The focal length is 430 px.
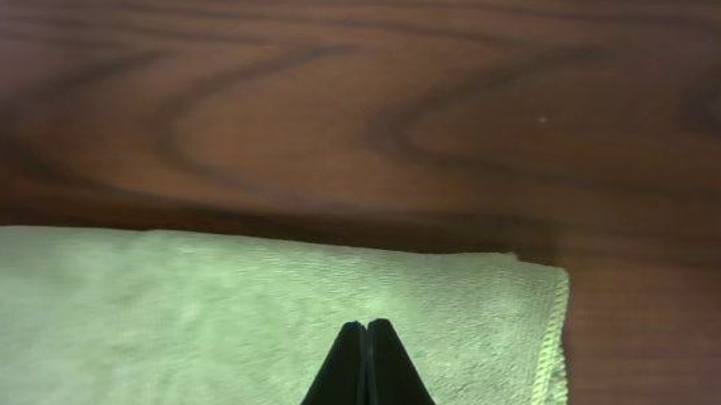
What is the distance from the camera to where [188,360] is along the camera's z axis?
0.169 m

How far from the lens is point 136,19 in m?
0.206

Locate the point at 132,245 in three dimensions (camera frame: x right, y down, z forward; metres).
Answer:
(-0.094, 0.018, 0.176)

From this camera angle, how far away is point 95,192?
7.72 inches

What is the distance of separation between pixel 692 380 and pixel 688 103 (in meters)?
0.112

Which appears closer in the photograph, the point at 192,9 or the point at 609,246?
the point at 609,246

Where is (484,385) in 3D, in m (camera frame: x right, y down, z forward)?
(0.047, 0.069, 0.160)

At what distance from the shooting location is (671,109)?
177 millimetres

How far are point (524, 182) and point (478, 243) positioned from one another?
33 millimetres

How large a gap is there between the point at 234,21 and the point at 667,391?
0.795 feet

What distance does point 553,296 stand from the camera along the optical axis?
6.43 inches

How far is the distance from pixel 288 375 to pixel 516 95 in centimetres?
15.0

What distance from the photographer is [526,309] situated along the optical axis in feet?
0.531

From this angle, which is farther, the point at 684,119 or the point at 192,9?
the point at 192,9

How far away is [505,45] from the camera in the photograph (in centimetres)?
18.7

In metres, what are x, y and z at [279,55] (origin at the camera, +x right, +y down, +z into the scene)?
(-0.037, -0.068, 0.197)

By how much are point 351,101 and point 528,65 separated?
0.259 feet

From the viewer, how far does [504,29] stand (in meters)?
0.188

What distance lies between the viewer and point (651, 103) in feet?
0.586

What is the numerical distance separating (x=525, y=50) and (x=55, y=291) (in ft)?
0.737
